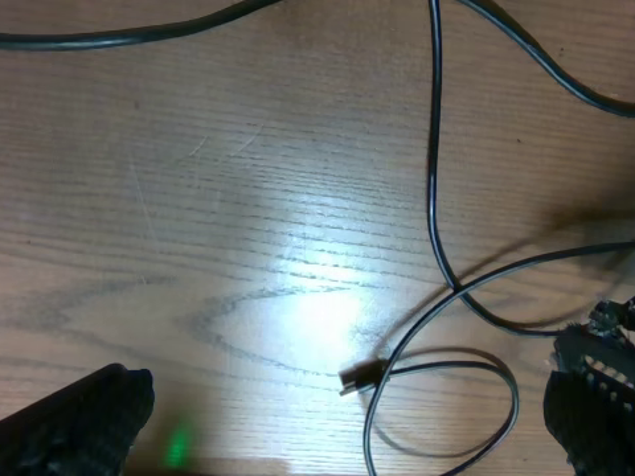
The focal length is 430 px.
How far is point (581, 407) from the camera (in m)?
0.088
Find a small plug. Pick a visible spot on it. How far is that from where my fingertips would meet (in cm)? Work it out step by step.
Where the fingertips would meet: pixel (346, 390), depth ≈ 9.5 cm
Small plug: pixel (361, 377), depth ≈ 30.0 cm
Forward = object depth - fingertip depth = 30.0 - 9.5 = 20.5 cm
Right of the fingertips ≈ 0.9 cm
Down from the fingertips ≈ 6.3 cm
Distance = √(forward² + right² + down²) = √(20.5² + 0.9² + 6.3²) = 21.5 cm
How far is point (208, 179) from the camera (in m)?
0.226
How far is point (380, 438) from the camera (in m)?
0.331
